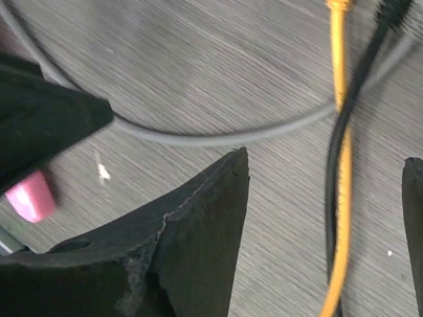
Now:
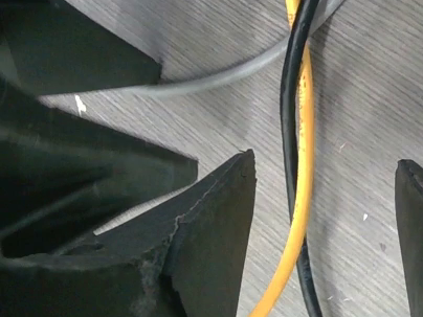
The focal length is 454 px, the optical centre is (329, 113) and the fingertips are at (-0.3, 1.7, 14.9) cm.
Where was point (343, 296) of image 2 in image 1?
out of view
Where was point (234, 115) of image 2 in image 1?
[263, 168]
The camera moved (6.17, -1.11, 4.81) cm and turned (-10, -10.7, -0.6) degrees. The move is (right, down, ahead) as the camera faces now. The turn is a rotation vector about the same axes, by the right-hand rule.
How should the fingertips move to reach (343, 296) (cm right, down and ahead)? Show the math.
Same point in image 1: out of view, so can't triangulate
Depth by eye ≈ 21.5 cm
Right of the camera = (x − centre x) × depth / focal length = (343 − 329) × 21.5 / 454 = 0.7 cm
Down from the camera = (y − centre y) × depth / focal length = (296 − 113) × 21.5 / 454 = 8.7 cm
Offset = (right, down, depth) − fingertips = (0.7, 8.7, 21.5) − (-0.3, 1.7, 14.9) = (1.0, 7.0, 6.6) cm
Would the fingertips close on that exact spot? no
